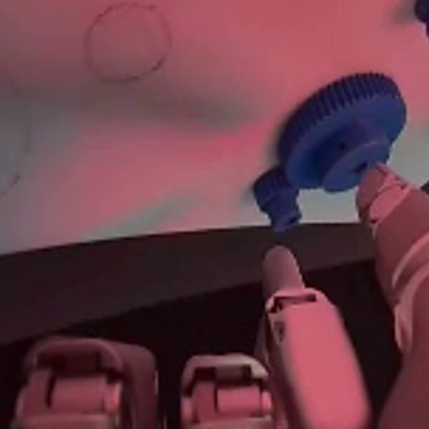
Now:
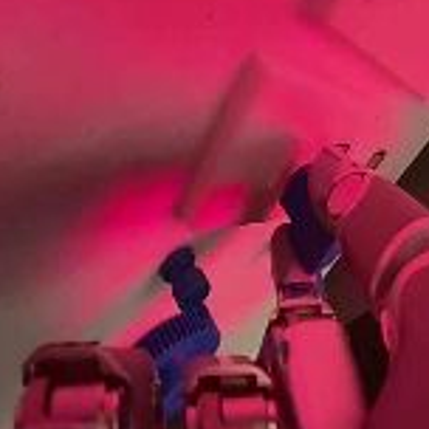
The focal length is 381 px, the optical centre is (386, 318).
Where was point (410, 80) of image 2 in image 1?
out of view
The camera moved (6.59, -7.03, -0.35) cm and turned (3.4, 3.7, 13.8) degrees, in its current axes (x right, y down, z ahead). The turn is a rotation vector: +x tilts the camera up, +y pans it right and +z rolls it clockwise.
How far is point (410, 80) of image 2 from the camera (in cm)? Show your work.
In image 1: out of view, so can't triangulate
Depth by eye ≈ 14.6 cm
